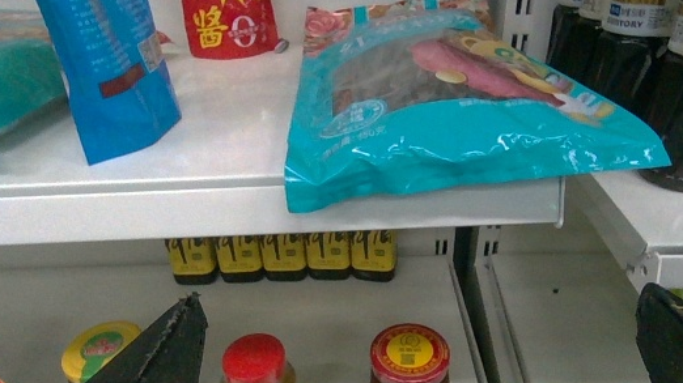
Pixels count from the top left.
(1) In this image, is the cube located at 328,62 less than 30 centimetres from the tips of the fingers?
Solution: no cube in this image
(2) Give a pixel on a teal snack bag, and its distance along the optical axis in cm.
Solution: 450,103, 30.5 centimetres
